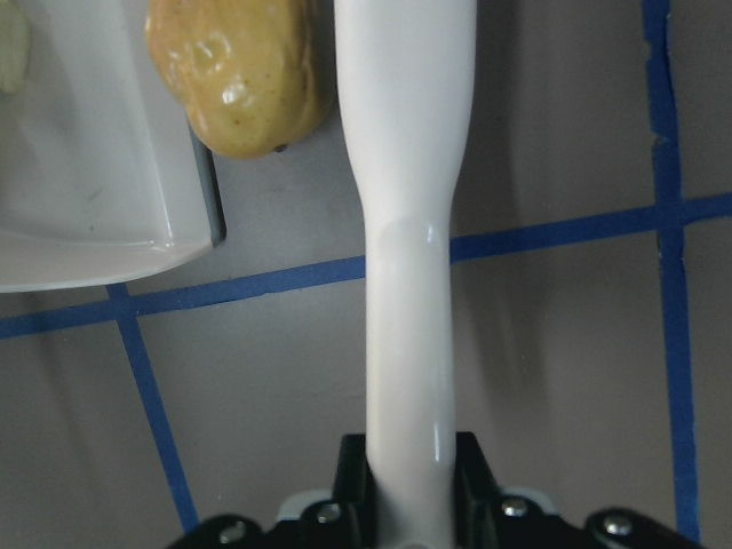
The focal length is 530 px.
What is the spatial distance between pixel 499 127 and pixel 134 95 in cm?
14.9

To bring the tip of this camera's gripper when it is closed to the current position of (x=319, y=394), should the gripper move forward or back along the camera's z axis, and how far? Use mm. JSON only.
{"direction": "forward", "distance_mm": 86}

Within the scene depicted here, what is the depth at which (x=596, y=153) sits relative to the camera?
20.6 cm

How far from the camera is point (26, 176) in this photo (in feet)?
0.77

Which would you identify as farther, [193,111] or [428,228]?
[193,111]

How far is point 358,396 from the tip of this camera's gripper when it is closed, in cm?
8.6

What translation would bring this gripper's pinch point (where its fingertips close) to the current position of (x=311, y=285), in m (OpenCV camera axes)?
(-0.037, -0.054, 0.072)

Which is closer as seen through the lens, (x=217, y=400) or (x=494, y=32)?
(x=494, y=32)

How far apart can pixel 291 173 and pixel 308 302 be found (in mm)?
57

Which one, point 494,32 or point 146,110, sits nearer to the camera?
point 494,32

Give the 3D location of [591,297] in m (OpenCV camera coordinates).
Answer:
(0.093, 0.009, 0.221)

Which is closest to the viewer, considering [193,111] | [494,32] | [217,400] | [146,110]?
[193,111]

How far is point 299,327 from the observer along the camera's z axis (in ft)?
0.78

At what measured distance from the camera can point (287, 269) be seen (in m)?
0.23

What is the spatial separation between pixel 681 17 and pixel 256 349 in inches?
8.44

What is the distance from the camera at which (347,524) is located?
4.32 inches

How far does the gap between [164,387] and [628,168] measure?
0.23 metres

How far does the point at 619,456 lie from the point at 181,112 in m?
0.24

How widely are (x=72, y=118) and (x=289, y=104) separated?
0.11m

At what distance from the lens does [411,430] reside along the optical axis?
13.0 cm

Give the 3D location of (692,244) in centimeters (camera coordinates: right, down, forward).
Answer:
(13.0, -1.3, 21.1)

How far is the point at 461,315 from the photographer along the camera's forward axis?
22.9cm

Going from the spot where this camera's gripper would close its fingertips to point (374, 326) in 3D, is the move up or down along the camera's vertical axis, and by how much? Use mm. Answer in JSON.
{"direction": "up", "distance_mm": 45}

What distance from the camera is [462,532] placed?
134 mm

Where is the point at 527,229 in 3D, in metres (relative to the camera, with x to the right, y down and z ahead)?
(0.065, -0.019, 0.217)

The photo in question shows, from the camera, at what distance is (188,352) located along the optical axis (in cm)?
24.8

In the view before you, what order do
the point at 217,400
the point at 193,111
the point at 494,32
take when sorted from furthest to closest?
the point at 217,400
the point at 494,32
the point at 193,111
